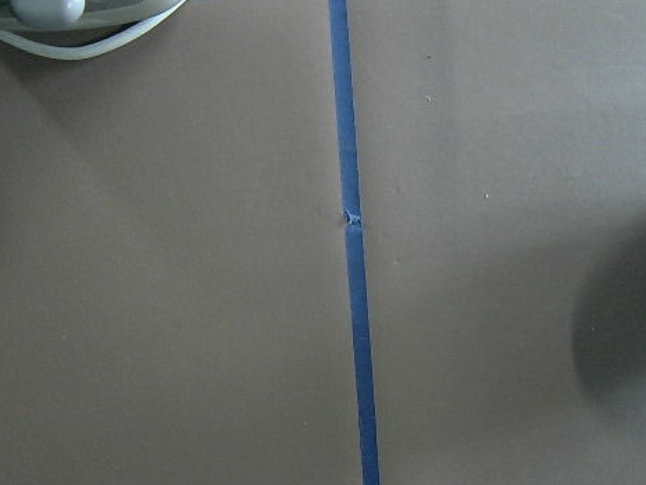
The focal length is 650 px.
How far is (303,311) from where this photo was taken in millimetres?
368

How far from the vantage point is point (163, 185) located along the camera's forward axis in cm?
36.2

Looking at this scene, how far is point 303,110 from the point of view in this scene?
364mm

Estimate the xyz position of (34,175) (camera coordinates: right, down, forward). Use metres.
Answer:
(-0.162, -0.037, 0.359)

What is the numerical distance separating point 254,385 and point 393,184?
0.140 m

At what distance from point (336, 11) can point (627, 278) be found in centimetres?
22.3

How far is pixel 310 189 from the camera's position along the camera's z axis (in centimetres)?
36.6

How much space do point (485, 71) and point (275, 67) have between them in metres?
0.117

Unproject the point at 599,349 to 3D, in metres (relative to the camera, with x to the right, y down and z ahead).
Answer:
(0.159, 0.062, 0.376)

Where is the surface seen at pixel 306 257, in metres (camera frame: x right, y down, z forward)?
(-0.010, 0.009, 0.367)

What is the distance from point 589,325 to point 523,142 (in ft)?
0.368

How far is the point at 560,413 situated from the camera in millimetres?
376

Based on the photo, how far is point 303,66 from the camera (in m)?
0.363

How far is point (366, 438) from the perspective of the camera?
1.220 feet

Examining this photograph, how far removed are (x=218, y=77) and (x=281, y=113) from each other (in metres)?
0.040

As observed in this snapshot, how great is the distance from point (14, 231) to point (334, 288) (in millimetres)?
183

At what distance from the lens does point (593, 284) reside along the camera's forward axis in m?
0.374

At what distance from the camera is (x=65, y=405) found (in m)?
0.364
